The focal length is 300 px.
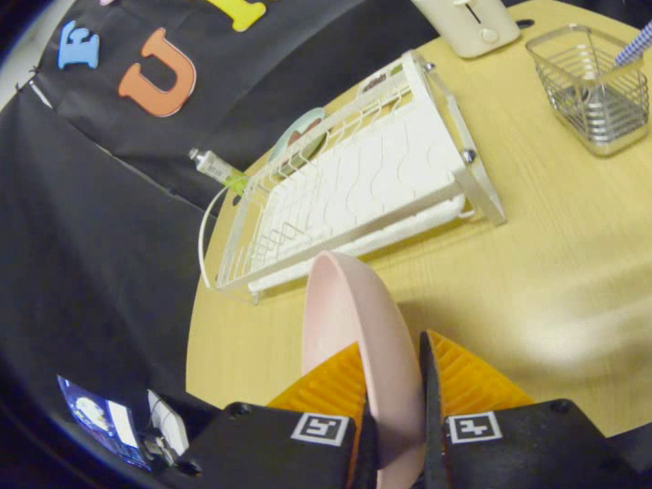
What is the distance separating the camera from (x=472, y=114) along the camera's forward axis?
0.979ft

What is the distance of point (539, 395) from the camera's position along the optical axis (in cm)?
13.0

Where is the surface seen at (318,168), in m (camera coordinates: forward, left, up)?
(0.499, 0.017, 0.148)

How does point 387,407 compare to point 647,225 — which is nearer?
point 387,407

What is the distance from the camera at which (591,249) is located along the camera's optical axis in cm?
14.3

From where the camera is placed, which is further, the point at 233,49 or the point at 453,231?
the point at 233,49

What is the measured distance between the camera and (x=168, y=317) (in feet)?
2.850

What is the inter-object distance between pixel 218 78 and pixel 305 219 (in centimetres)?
64.4

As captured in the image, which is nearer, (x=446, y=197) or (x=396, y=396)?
(x=396, y=396)

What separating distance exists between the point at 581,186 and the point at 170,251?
43.78 inches

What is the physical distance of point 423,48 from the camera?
526 millimetres

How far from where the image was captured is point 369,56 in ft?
2.013

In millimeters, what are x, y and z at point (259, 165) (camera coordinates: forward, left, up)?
(898, 222, 279)

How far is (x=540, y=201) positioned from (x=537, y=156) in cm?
6.0

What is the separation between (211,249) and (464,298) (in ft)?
2.563

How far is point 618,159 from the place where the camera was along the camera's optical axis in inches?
5.46

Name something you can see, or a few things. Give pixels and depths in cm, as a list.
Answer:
- white toaster [463, 13]: 25.8 cm
- small bottle [218, 168]: 67.4 cm
- white dish rack [358, 175]: 39.5 cm
- wooden table [633, 249]: 11.5 cm

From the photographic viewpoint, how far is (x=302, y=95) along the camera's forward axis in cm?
74.5
